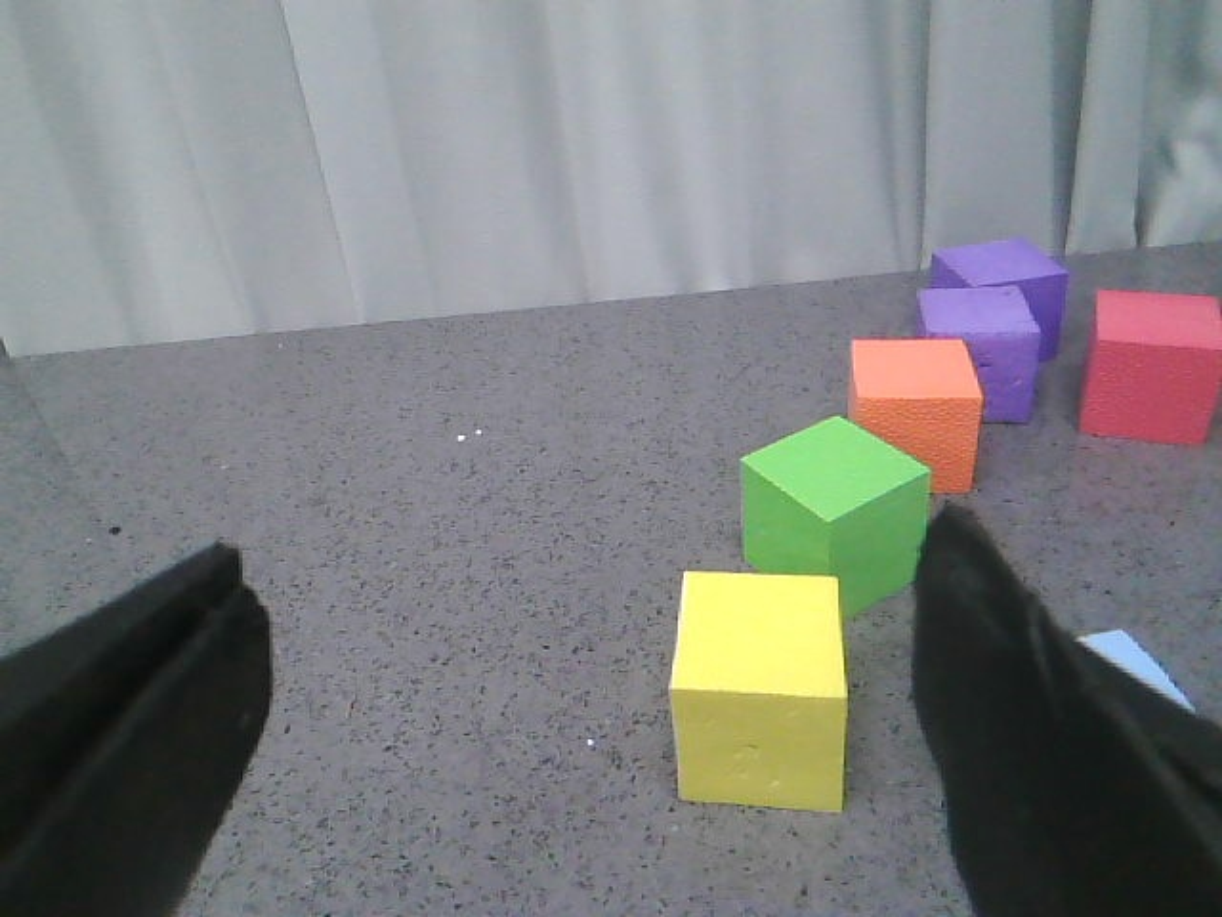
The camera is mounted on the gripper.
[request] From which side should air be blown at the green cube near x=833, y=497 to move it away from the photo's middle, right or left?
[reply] left
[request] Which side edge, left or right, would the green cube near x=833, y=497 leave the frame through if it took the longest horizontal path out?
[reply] left
